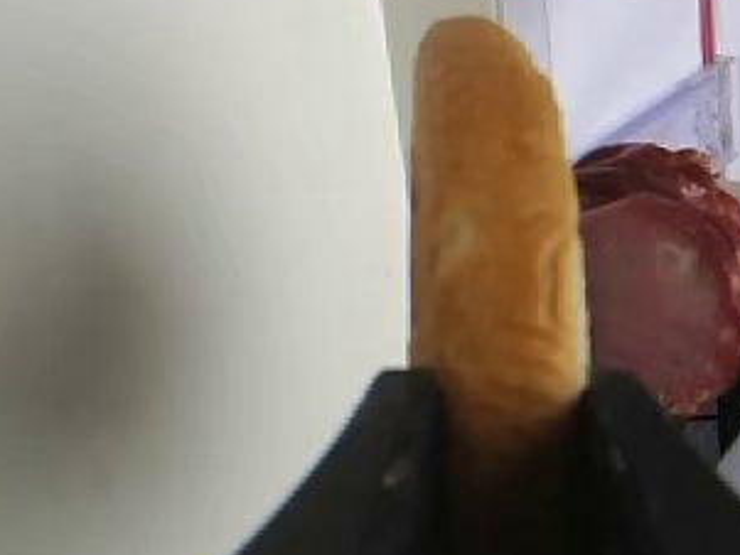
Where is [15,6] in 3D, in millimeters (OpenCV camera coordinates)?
(-53, -41, 186)

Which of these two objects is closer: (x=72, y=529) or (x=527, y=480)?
(x=527, y=480)

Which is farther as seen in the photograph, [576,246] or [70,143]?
[70,143]

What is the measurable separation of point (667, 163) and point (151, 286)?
0.443 ft

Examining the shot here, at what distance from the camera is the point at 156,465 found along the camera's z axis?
0.223 m

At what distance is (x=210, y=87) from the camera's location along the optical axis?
0.220 metres

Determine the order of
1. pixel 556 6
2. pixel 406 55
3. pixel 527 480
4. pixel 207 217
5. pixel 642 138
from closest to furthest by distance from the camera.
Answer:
pixel 527 480 < pixel 207 217 < pixel 406 55 < pixel 556 6 < pixel 642 138

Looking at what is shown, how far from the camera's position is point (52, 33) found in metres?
0.192

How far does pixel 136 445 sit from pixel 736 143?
0.913 feet

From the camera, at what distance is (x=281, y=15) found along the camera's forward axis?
232 mm

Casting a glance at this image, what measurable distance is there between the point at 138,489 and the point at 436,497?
4.63 inches

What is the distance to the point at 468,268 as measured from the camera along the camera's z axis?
0.367ft

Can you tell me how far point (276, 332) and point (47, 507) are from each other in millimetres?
57

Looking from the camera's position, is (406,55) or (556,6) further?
(556,6)

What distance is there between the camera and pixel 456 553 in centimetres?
11.5

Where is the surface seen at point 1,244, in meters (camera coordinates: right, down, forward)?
(-0.055, -0.005, 0.190)

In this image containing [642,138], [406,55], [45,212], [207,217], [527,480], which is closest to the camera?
[527,480]

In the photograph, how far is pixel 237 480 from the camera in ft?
0.791

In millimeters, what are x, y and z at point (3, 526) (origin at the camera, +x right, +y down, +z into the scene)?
(-56, 38, 199)

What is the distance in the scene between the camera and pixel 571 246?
0.113 metres

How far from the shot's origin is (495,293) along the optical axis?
110mm

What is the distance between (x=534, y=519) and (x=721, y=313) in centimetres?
16.5

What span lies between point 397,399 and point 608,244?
0.573 feet
